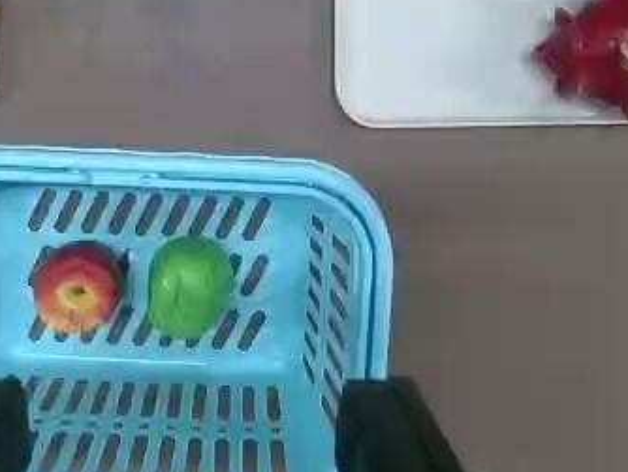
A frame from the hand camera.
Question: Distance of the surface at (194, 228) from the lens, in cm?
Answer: 58.8 cm.

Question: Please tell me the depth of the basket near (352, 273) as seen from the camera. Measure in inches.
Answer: 17.8 in.

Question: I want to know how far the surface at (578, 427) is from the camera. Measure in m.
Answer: 0.660 m.

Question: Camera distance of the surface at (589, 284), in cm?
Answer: 63.2 cm.

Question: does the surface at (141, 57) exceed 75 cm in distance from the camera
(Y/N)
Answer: N.

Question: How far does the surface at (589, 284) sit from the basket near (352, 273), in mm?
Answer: 272 mm.

